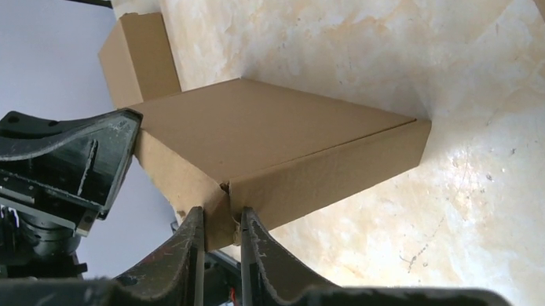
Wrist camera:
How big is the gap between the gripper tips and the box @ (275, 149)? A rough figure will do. 4 centimeters
